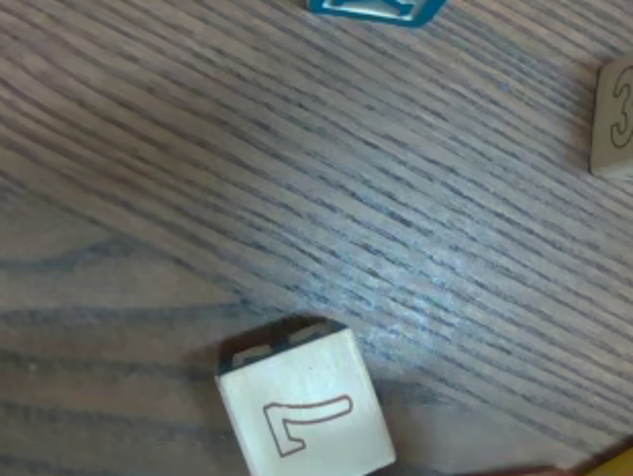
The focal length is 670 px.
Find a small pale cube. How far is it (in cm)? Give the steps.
Position in the image: (297, 389)
Edges: (239, 439), (371, 389)
Size in pixels = sqrt((371 - 239)^2 + (439 - 389)^2) = 141 px
Actual size: about 2.9 cm
Distance = focal length * actual size / size in pixels = 670 * 2.9 / 141 = 13.8 cm
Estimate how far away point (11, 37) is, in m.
0.155
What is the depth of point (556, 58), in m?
0.176
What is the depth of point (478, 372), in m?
0.173
